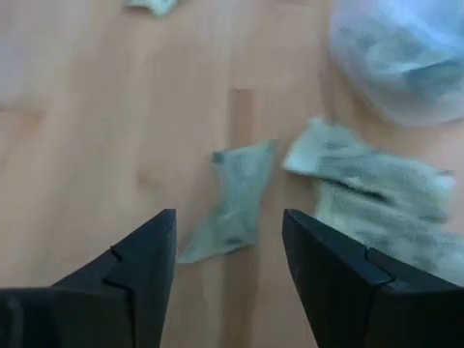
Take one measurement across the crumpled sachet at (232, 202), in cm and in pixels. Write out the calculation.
True size ≈ 4.3 cm
Opposite edges: (215, 256), (252, 145)
Apparent size = sqrt((252 - 215)^2 + (256 - 145)^2) = 117 px
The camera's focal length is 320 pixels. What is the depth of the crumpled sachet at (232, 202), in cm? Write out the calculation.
Depth = focal length * true size / apparent size = 320 * 4.3 / 117 = 11.8 cm
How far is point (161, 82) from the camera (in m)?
0.153
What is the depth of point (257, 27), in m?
0.163
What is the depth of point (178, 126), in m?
0.142
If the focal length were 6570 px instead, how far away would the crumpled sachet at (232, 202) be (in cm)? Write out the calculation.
Depth = focal length * true size / apparent size = 6570 * 4.3 / 117 = 241.5 cm
